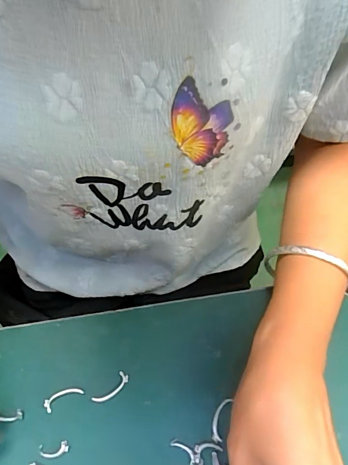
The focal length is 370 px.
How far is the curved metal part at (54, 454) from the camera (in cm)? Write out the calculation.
Opposite edges: (39, 453), (69, 447)
Actual span: about 2.2 cm
Span in the image = sqrt((69 - 39)^2 + (453 - 447)^2) = 31 px
Distance = focal length * actual span / span in the image = 370 * 2.2 / 31 = 26.3 cm
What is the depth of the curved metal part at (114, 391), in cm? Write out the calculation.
Opposite edges: (96, 403), (127, 374)
Actual span: about 3.2 cm
Span in the image = sqrt((127 - 96)^2 + (403 - 374)^2) = 42 px
Distance = focal length * actual span / span in the image = 370 * 3.2 / 42 = 28.2 cm
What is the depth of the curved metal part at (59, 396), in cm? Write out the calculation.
Opposite edges: (44, 409), (80, 388)
Actual span: about 3.1 cm
Span in the image = sqrt((80 - 44)^2 + (409 - 388)^2) = 42 px
Distance = focal length * actual span / span in the image = 370 * 3.1 / 42 = 27.3 cm
